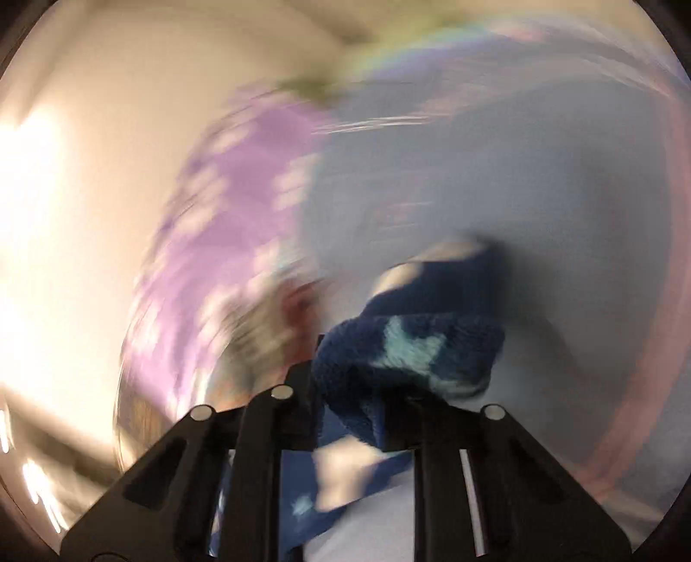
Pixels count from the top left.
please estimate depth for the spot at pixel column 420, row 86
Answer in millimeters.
roughly 377 mm

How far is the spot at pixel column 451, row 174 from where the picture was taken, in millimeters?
roughly 254 mm

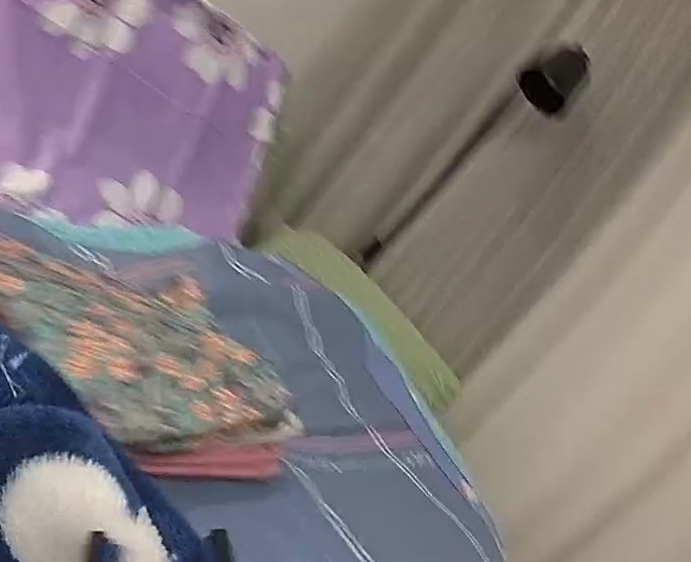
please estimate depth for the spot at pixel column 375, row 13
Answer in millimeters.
roughly 1638 mm

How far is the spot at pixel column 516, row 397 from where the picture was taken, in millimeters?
roughly 1230 mm

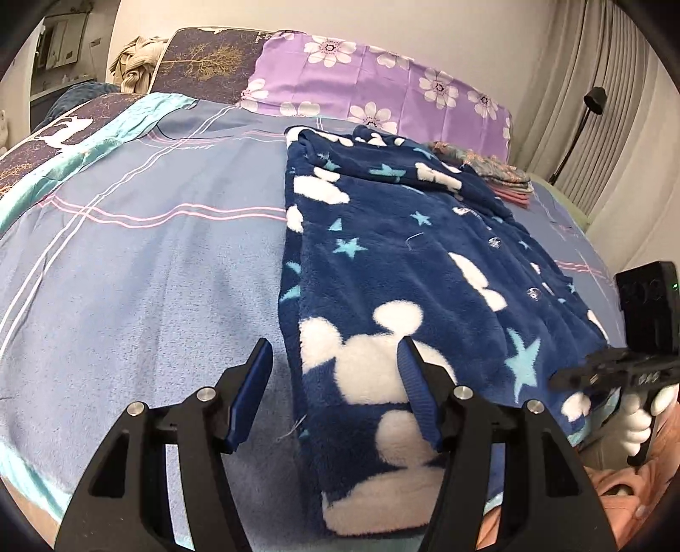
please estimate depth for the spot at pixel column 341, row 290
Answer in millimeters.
roughly 161 mm

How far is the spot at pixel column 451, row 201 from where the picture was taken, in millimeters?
roughly 342 mm

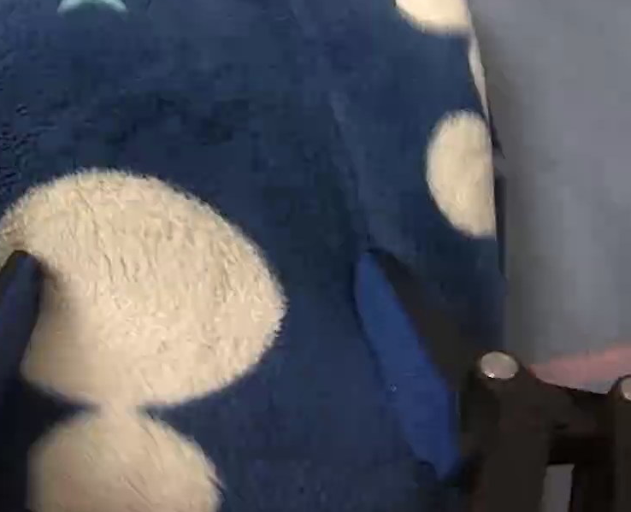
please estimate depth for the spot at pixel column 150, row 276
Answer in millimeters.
roughly 103 mm

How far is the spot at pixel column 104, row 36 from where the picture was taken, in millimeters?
roughly 119 mm

